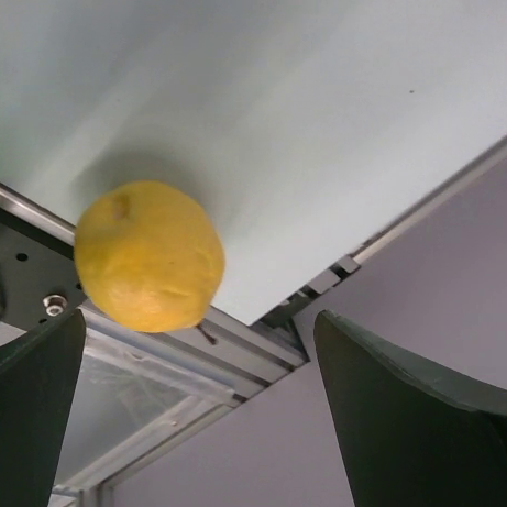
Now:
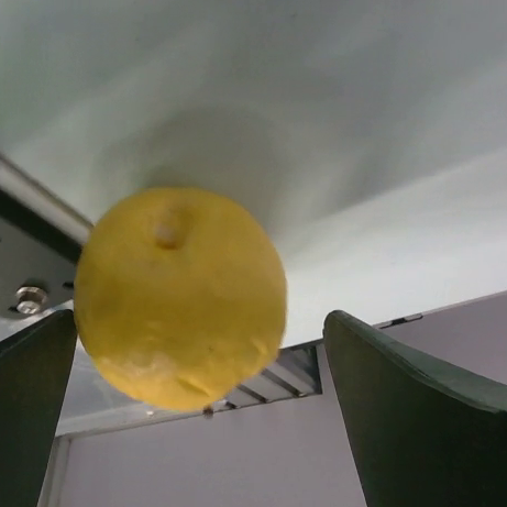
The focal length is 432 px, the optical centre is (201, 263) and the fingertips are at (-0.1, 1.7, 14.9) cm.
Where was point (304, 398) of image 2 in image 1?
[297, 370]
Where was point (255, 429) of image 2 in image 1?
[266, 412]
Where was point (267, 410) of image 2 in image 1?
[271, 393]
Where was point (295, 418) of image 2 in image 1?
[295, 390]
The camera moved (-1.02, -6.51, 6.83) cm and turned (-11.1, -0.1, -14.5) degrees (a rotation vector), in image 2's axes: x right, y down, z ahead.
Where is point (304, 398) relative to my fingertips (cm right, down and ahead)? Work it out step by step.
In image 1: (297, 370)
Lens distortion: small
Corrected for the turn = (297, 370) rotated by (11.1, 0.1, 14.5) degrees = (276, 305)
Shift in y = 305 − 398 = -93 px
Pixels from centre = 305 − 263 = 42 px
Depth = (focal length × move down − pixels from centre × move ahead) / shift = (432 × (-6.51) − 42 × 6.83) / (-93) = (-2812.32 − 286.86) / (-93) = -3099.18 / (-93) = 33.3 cm
Right of the camera = (x − centre x) × depth / focal length = (304 − 201) × 33.3 / 432 = 7.9 cm
Down from the camera = (y − centre y) × depth / focal length = (398 − 263) × 33.3 / 432 = 10.4 cm
From the fingertips = (right, down, depth) − fingertips = (7.9, 10.4, 33.3) − (-0.1, 1.7, 14.9) = (8.0, 8.7, 18.4) cm
Between the fingers? no
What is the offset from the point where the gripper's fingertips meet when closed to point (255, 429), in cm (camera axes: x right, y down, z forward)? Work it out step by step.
In image 1: (266, 412)
Lens distortion: small
Corrected for the turn = (266, 412) rotated by (11.1, 0.1, 14.5) degrees = (236, 335)
Shift in y = 335 − 429 = -94 px
Pixels from centre = 335 − 263 = 72 px
Depth = (focal length × move down − pixels from centre × move ahead) / shift = (432 × (-6.51) − 72 × 6.83) / (-94) = (-2812.32 − 491.76) / (-94) = -3304.08 / (-94) = 35.1 cm
Right of the camera = (x − centre x) × depth / focal length = (255 − 201) × 35.1 / 432 = 4.4 cm
Down from the camera = (y − centre y) × depth / focal length = (429 − 263) × 35.1 / 432 = 13.5 cm
From the fingertips = (right, down, depth) − fingertips = (4.4, 13.5, 35.1) − (-0.1, 1.7, 14.9) = (4.5, 11.8, 20.2) cm
Between the fingers? no
